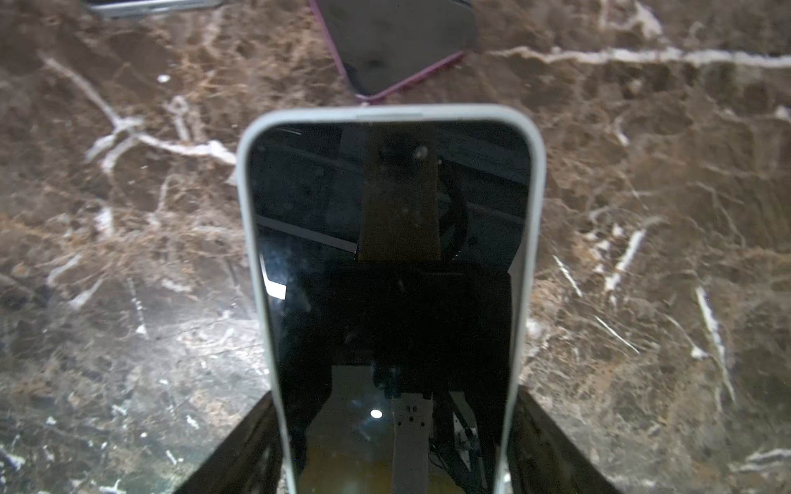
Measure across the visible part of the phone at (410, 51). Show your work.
Actual size ≈ 6.6 cm
Edge pixels: (331, 51), (464, 51)
Size in the image = 464 - 331 = 133 px
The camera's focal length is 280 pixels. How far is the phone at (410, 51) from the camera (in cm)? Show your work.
Distance = focal length · actual size / size in the image = 280 · 6.6 / 133 = 13.9 cm
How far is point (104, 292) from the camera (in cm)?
15.2
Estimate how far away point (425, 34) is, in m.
0.135
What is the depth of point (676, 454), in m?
0.190
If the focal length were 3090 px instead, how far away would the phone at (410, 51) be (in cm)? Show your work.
Distance = focal length · actual size / size in the image = 3090 · 6.6 / 133 = 153.3 cm
